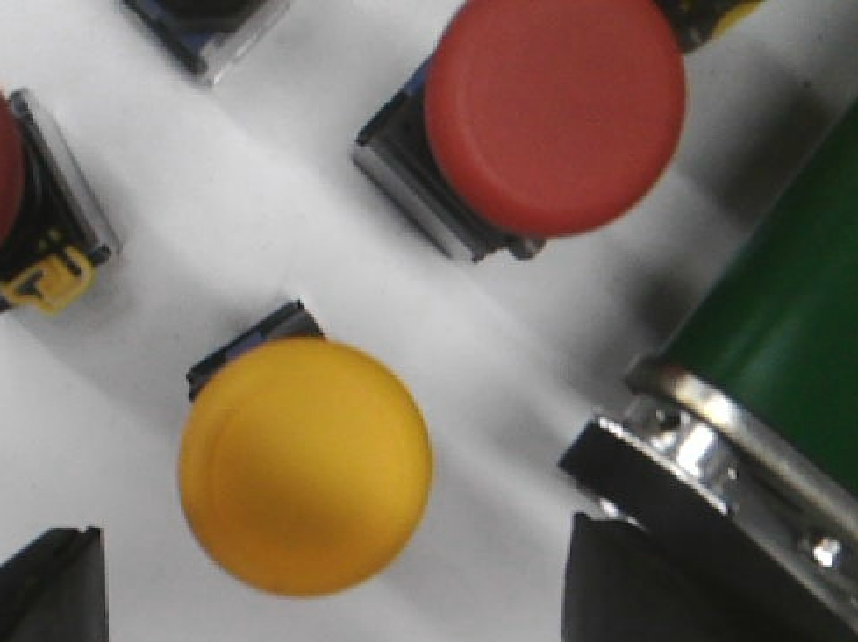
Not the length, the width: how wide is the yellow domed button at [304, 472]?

about 37 mm

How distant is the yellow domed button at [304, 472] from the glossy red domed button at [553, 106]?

about 64 mm

